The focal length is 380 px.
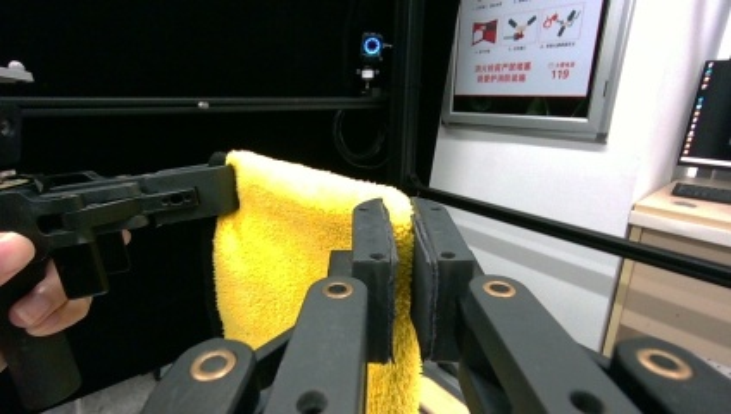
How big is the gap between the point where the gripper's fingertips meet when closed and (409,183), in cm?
132.6

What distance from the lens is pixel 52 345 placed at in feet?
0.616

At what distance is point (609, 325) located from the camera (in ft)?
4.077

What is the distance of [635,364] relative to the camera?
5.4 cm

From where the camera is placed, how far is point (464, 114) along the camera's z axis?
1.485 metres

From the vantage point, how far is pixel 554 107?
4.046ft

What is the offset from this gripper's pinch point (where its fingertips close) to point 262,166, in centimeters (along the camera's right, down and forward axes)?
(-5.8, -2.6, 7.0)

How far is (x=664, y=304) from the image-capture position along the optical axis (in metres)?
1.139

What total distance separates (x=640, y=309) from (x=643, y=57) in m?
0.768

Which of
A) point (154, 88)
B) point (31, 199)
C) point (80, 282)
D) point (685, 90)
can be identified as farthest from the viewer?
point (685, 90)

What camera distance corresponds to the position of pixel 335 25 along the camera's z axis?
125.8cm

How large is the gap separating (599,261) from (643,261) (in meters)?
0.376

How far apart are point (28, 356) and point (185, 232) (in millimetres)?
1154

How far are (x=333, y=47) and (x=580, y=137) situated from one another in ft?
2.824

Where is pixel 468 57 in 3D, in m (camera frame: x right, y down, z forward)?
(0.395, -0.570, 1.429)

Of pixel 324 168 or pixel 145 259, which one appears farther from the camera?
pixel 324 168

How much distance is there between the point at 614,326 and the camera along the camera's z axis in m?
1.232

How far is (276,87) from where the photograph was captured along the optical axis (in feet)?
3.897

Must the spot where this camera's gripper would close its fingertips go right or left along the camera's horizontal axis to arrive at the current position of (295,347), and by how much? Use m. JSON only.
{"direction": "left", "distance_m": 0.019}

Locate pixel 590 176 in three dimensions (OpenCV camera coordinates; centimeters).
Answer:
(72.1, -9.6, 119.1)

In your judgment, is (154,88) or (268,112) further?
(268,112)

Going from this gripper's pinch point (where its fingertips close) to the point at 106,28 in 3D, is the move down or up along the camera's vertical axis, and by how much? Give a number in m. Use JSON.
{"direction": "up", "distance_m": 0.432}

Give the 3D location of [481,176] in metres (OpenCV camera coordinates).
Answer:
(0.468, -0.119, 1.496)

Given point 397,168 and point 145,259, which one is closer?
point 145,259

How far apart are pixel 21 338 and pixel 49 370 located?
0.020 metres

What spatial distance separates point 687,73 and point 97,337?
6.754 ft

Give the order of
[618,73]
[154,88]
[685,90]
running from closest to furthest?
[154,88] → [618,73] → [685,90]
